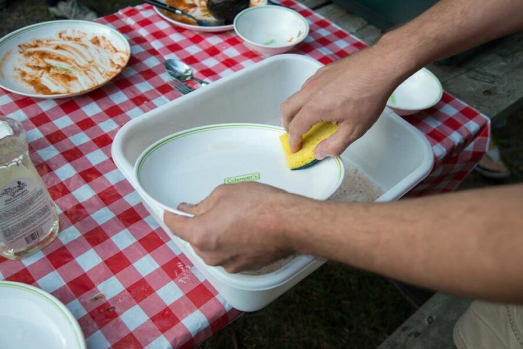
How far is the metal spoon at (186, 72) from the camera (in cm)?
109.5
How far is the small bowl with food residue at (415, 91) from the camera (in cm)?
110.4
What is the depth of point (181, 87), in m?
1.068
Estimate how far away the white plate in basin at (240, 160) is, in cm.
81.1
